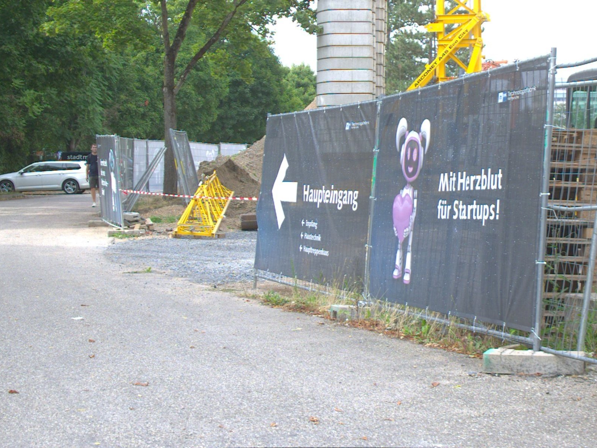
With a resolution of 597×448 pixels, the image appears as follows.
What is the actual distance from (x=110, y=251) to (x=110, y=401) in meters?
13.6

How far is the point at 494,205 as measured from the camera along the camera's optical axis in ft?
28.9

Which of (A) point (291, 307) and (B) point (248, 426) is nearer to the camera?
(B) point (248, 426)

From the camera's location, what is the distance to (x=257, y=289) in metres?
15.1

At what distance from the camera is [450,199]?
9.73 m

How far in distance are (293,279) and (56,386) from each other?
560 centimetres

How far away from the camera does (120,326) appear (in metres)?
11.5

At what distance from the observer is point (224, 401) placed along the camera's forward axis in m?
7.81

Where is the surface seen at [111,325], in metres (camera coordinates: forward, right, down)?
(11.63, -1.69, 0.91)

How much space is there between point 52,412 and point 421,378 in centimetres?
248

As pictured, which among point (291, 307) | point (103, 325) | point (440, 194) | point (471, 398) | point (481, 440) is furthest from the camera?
point (291, 307)

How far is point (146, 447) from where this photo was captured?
656 cm

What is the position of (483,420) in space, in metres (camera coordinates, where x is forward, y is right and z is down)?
(7.06, 1.02, 1.08)

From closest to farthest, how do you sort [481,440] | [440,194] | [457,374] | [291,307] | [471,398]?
[481,440], [471,398], [457,374], [440,194], [291,307]

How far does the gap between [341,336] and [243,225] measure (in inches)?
688

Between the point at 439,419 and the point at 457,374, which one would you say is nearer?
the point at 439,419

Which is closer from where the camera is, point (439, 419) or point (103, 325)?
point (439, 419)

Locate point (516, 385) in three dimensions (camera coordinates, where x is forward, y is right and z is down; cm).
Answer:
(790, 135, 99)

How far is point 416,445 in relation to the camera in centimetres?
646

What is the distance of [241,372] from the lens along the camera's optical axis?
8872 millimetres

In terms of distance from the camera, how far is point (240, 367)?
9091 mm

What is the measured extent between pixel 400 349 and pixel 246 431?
3.18 metres

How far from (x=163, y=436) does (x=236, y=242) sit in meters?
16.4
